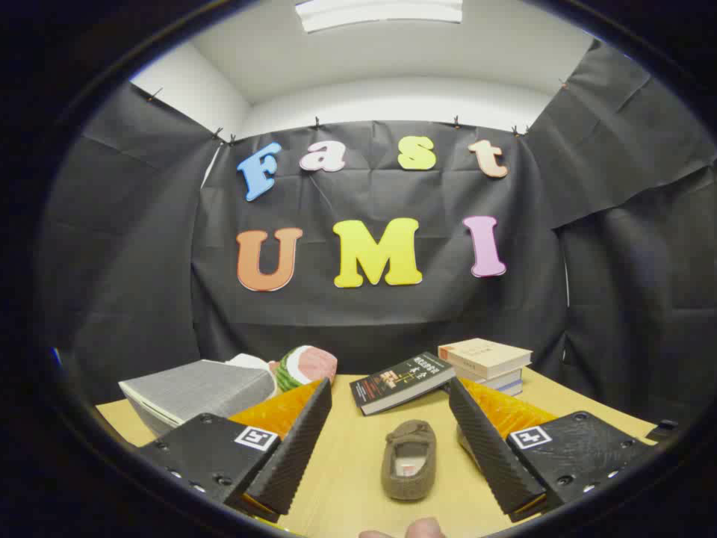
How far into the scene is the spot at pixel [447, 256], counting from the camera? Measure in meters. 0.957 meters
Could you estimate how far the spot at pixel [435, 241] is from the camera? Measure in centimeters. 97.6 centimeters
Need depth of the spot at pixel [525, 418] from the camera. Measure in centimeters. 6.9 centimeters
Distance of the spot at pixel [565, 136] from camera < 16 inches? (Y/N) N
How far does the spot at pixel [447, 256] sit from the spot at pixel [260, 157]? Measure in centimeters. 118.8 centimeters
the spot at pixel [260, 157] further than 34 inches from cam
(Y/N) Y
